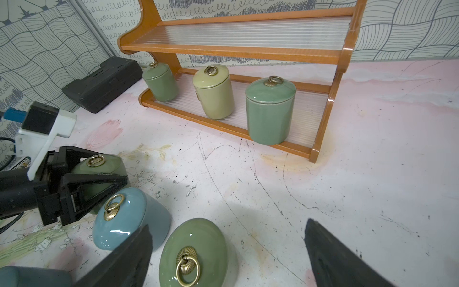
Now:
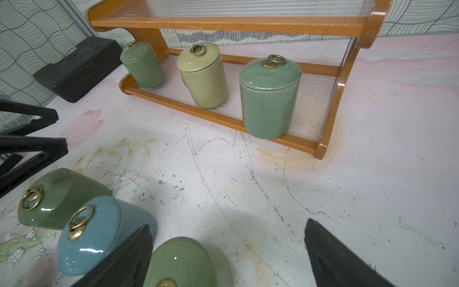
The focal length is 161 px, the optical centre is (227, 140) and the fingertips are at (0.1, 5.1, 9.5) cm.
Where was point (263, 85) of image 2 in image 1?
[265, 99]
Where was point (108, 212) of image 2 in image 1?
[136, 200]
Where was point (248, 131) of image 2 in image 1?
[252, 138]
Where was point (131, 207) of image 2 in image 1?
[152, 199]
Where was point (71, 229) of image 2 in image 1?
[107, 210]
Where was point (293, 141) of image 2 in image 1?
[291, 147]
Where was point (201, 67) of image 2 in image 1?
[213, 85]
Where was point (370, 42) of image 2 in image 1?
[345, 69]
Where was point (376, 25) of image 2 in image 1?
[347, 57]
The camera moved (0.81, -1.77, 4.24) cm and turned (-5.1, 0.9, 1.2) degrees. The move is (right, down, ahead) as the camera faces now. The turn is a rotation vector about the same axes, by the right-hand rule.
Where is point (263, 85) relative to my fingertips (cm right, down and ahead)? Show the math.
In image 1: (265, 99)
Lens distortion: small
With the camera's turn undone = (265, 99) rotated by (5.1, -0.9, -1.2) degrees = (262, 83)
Shift in y = 83 − 85 = -2 px, too small to triangulate
Estimated depth ≈ 19.2 cm
Right of the camera ≈ 4.4 cm
Down from the camera ≈ -6.1 cm
Offset = (right, down, depth) − fingertips = (4.4, -6.1, 19.2) − (0.1, 5.1, 9.5) = (4.3, -11.2, 9.7) cm
Between the fingers? no
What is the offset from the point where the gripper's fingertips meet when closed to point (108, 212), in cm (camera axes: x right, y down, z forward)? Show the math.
In image 1: (136, 200)
Lens distortion: small
With the camera's turn undone = (136, 200) rotated by (5.1, -0.9, -1.2) degrees = (136, 186)
Shift in x = 136 − 108 = 28 px
Pixels from centre = 136 − 227 = -91 px
Depth = (focal length × move right − pixels from centre × move ahead) ÷ shift = (161 × 0.81 − (-91) × 4.24) ÷ 28 = (130.41 − (-385.84)) ÷ 28 = 516.25 ÷ 28 = 18.4 cm
Right of the camera ≈ -13.6 cm
Down from the camera ≈ 7.7 cm
Offset = (right, down, depth) − fingertips = (-13.6, 7.7, 18.4) − (0.1, 5.1, 9.5) = (-13.7, 2.6, 8.9) cm
Between the fingers? no
